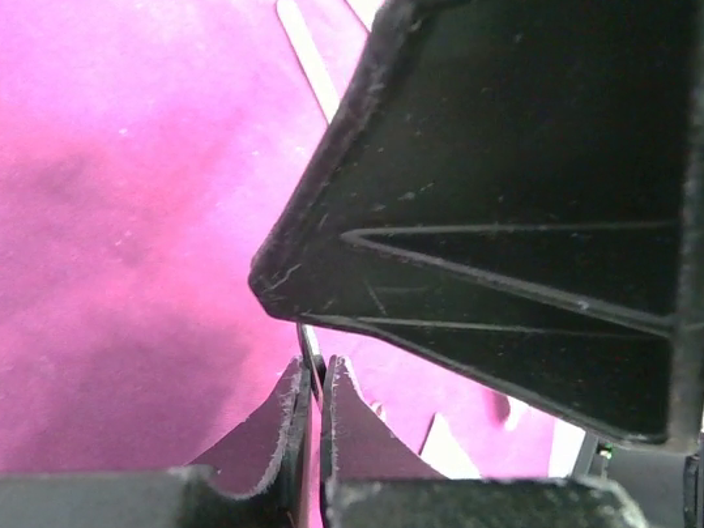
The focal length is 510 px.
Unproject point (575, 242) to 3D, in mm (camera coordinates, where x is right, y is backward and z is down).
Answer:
(27, -62, -3)

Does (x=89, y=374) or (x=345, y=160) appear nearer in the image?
(x=345, y=160)

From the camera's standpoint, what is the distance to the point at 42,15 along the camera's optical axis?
0.130 m

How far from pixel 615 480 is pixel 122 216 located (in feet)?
1.239

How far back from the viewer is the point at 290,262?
9.1 centimetres

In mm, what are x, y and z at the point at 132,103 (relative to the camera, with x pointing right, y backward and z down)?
(-63, -146, -46)

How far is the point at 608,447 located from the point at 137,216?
385mm

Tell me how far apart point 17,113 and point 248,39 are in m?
0.082

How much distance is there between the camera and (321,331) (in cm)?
19.4

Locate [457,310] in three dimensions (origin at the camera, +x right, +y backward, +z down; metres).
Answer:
(0.017, -0.084, 0.008)

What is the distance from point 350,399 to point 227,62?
0.400 ft

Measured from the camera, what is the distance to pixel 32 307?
12.3cm

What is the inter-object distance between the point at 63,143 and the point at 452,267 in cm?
11.2

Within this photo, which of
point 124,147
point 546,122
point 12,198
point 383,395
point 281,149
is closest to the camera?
point 546,122

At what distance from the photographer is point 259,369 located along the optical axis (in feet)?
0.560

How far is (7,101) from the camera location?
12.3cm

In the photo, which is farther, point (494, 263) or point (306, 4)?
point (306, 4)

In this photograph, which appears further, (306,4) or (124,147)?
(306,4)

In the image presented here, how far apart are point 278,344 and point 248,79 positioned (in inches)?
3.63

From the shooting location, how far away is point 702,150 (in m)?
0.039

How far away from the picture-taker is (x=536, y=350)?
0.256ft

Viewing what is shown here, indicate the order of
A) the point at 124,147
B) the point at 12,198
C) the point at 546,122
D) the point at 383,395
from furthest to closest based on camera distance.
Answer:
the point at 383,395 > the point at 124,147 > the point at 12,198 > the point at 546,122

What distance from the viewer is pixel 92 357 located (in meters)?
0.132
